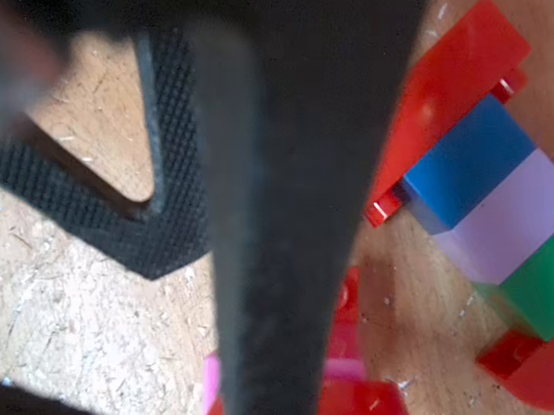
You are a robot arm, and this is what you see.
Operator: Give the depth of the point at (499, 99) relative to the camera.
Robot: About 15.1 cm.
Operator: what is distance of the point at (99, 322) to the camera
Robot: About 18.8 cm.
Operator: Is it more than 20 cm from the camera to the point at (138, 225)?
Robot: Nope.
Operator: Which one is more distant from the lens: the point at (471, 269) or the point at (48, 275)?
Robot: The point at (48, 275).
